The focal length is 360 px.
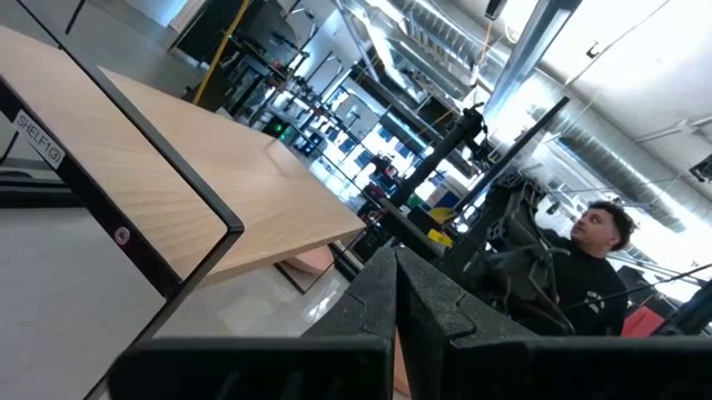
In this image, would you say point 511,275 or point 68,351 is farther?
point 511,275

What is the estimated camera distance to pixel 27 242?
0.281 m

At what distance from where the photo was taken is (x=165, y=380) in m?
0.036

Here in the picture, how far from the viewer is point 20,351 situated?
220mm

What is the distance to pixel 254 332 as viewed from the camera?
0.396 metres

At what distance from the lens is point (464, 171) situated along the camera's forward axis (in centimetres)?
130.5

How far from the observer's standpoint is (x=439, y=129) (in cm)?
414.8

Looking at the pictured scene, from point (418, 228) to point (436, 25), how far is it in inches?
130.19

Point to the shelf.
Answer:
[211, 190]

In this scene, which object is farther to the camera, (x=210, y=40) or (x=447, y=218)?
(x=210, y=40)

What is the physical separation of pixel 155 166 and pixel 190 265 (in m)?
0.086

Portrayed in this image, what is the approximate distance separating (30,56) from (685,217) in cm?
424.7

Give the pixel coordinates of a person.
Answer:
[596, 256]

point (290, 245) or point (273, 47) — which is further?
point (273, 47)

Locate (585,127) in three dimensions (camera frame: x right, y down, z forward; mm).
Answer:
(2135, -719, 3363)

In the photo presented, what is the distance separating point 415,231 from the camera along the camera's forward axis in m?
1.087

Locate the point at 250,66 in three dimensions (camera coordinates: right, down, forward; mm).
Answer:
(-1154, -1469, 3831)

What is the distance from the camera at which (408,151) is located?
163.61 inches

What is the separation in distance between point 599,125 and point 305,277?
370.5cm
